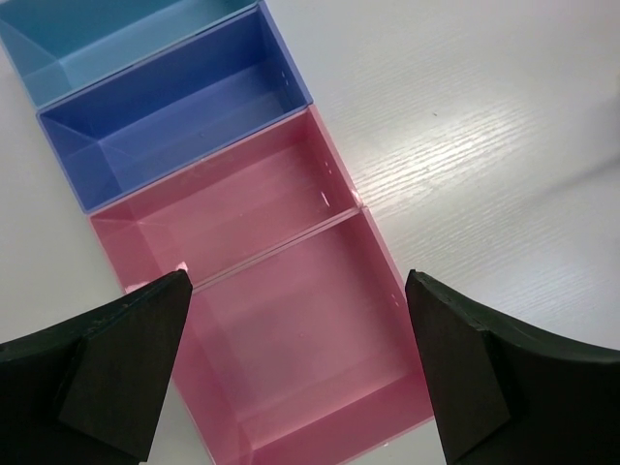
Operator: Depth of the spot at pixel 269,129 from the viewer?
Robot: About 0.249 metres.
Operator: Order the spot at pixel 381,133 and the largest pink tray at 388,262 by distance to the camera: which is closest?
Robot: The largest pink tray at 388,262.
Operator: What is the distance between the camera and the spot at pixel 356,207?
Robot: About 0.245 metres.
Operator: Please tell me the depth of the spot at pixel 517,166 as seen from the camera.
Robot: About 0.319 metres.
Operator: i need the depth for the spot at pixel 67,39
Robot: About 0.294 metres.
